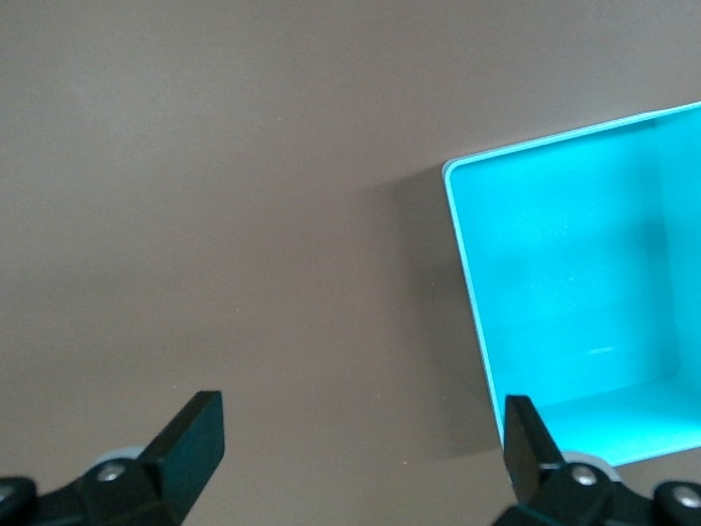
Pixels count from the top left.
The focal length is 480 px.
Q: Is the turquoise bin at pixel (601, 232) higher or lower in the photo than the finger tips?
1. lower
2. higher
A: 2. higher
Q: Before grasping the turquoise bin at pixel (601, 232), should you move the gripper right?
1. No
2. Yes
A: 2. Yes
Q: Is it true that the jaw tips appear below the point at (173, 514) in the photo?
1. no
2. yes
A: 1. no
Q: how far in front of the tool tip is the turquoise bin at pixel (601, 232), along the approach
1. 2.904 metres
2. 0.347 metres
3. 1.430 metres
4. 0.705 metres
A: 2. 0.347 metres
